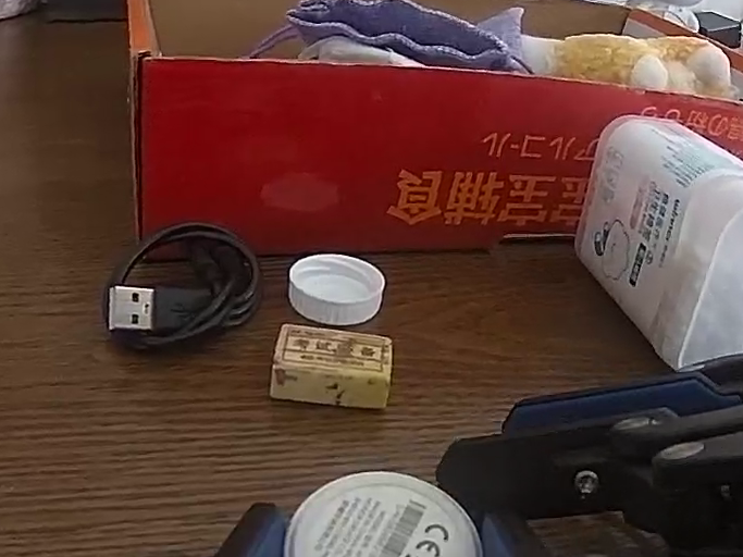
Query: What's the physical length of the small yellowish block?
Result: It measures roughly 3.1 centimeters.
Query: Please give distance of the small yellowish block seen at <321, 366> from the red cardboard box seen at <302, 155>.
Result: I'd say 8.3 centimeters.
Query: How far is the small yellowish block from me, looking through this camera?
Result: It's about 21.3 centimeters away.
